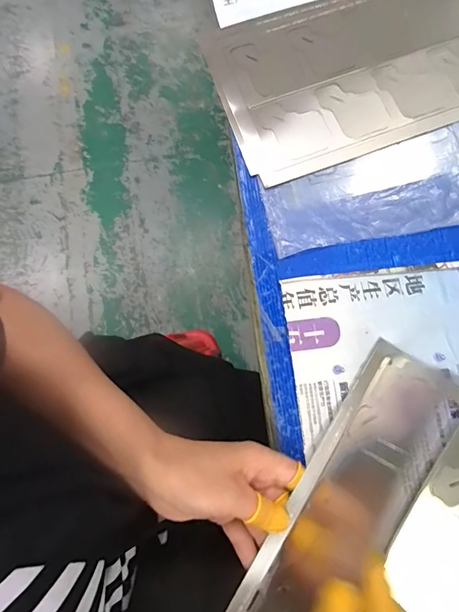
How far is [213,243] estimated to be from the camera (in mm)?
1148

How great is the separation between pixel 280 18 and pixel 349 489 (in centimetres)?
47.0

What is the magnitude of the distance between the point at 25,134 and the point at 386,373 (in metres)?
1.372

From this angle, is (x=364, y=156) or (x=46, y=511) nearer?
(x=46, y=511)

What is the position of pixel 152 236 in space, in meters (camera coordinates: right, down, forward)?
(-0.232, -0.214, 1.182)

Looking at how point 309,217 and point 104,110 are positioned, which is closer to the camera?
point 309,217

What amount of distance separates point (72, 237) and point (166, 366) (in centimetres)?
82.9

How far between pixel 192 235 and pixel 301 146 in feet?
2.684

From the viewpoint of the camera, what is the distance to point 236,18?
1.299 feet

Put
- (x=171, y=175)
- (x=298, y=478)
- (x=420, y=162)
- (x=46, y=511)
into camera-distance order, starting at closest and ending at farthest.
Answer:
1. (x=46, y=511)
2. (x=298, y=478)
3. (x=420, y=162)
4. (x=171, y=175)

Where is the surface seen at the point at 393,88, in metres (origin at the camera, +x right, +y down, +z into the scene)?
(0.167, -0.222, 0.365)

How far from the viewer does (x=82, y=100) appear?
4.209 ft

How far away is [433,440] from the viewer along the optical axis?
1.039ft

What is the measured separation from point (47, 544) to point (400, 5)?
54.6 centimetres

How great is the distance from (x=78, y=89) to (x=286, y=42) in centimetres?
115.6

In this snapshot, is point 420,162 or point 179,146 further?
point 179,146

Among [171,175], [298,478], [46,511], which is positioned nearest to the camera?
[46,511]

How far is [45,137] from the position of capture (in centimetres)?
125.1

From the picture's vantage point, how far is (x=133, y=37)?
132.0 cm

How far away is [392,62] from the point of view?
1.212 ft

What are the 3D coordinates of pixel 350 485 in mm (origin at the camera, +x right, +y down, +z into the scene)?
(103, 150, 329)

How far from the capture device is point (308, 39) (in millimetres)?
381

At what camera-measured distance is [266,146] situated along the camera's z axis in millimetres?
371
